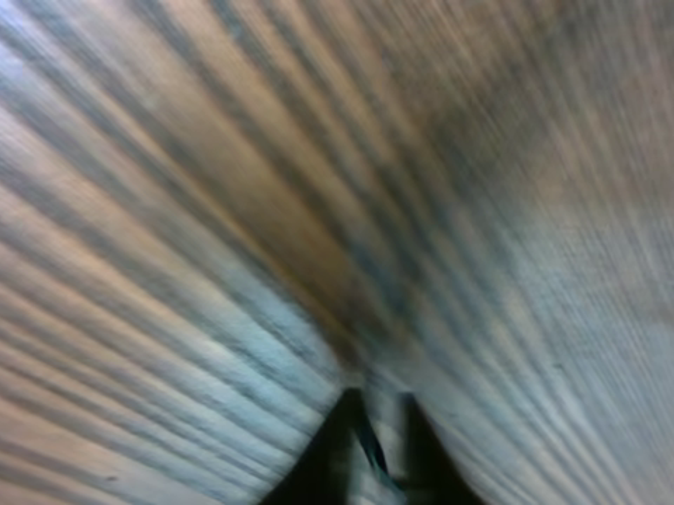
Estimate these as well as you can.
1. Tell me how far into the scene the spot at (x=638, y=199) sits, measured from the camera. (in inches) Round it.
3 in
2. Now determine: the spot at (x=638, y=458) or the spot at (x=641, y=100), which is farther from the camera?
the spot at (x=638, y=458)
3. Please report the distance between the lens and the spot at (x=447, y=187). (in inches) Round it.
3 in
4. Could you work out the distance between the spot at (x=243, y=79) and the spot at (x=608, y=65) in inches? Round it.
2 in
